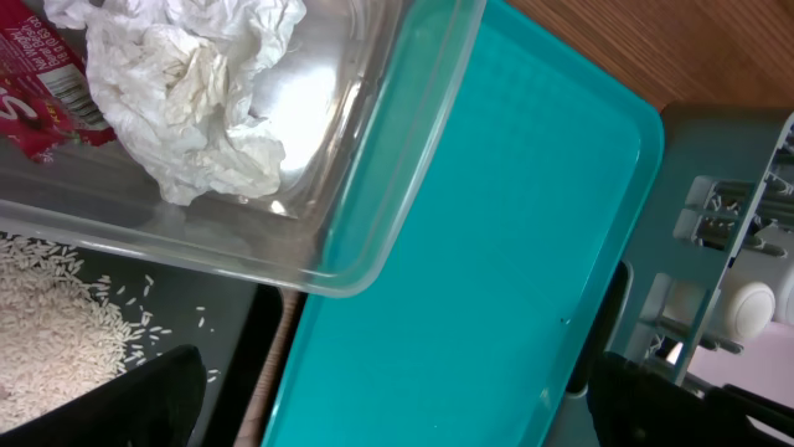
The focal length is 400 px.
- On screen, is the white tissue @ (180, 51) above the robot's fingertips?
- Yes.
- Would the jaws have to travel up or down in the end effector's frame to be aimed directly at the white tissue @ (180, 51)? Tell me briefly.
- It's up.
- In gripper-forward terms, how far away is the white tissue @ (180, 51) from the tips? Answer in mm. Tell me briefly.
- 123 mm more.
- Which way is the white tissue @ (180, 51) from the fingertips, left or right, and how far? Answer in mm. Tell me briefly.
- Roughly 96 mm to the left.
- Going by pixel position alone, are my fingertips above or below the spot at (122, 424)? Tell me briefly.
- The fingertips appear above the spot at (122, 424) in the photo.
